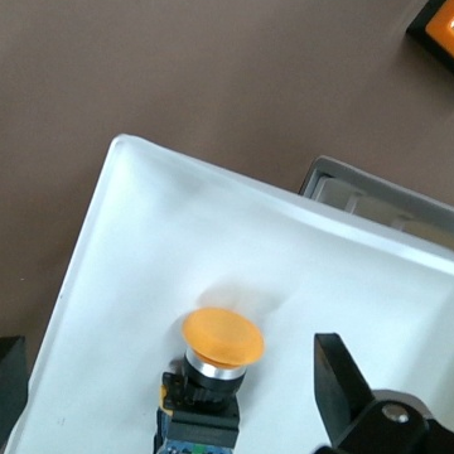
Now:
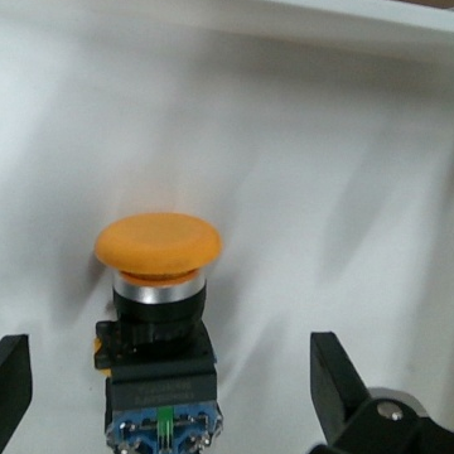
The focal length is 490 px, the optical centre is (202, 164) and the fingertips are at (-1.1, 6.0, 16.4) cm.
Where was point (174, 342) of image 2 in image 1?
[217, 404]
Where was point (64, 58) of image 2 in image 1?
[189, 199]
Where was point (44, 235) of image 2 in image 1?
[148, 301]
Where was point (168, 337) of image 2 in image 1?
[215, 400]
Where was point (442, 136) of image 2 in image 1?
[432, 299]
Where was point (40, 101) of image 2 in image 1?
[166, 219]
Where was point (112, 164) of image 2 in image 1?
[202, 268]
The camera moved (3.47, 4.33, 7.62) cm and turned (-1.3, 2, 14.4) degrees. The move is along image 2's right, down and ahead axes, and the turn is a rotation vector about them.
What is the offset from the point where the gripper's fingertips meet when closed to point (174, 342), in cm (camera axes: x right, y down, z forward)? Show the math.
Same point in image 1: (217, 404)
Lens distortion: small
Corrected for the turn = (217, 404) rotated by (1.3, -2, -14.4) degrees = (257, 381)
Disparity in x = 257 - 174 = 83 px
Pixels from centre = 257 - 202 = 55 px
Depth = (focal length · move right - pixels from centre · move ahead) / disparity = (490 · 3.47 - 55 · 7.62) / 83 = (1700.3 - 419.1) / 83 = 1281.2 / 83 = 15.4 cm
Right of the camera = (x - centre x) · depth / focal length = (174 - 202) · 15.4 / 490 = -0.9 cm
Down from the camera = (y - centre y) · depth / focal length = (342 - 164) · 15.4 / 490 = 5.6 cm
From the fingertips = (right, down, depth) - fingertips = (-0.9, 5.6, 15.4) - (-1.1, 6.0, 16.4) = (0.2, -0.4, -1.0) cm
Between the fingers? yes
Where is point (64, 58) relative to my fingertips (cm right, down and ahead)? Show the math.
Same point in image 1: (189, 199)
Lens distortion: small
Corrected for the turn = (189, 199) rotated by (1.3, -2, -14.4) degrees = (180, 192)
Disparity in y = 192 - 58 = 134 px
Pixels from centre = 192 - 164 = 28 px
Depth = (focal length · move down - pixels from centre · move ahead) / disparity = (490 · 4.33 - 28 · 7.62) / 134 = (2121.7 - 213.36) / 134 = 1908.34 / 134 = 14.2 cm
Right of the camera = (x - centre x) · depth / focal length = (64 - 202) · 14.2 / 490 = -4.0 cm
Down from the camera = (y - centre y) · depth / focal length = (58 - 164) · 14.2 / 490 = -3.1 cm
From the fingertips = (right, down, depth) - fingertips = (-4.0, -3.1, 14.2) - (-1.1, 6.0, 16.4) = (-2.9, -9.1, -2.2) cm
Between the fingers? no
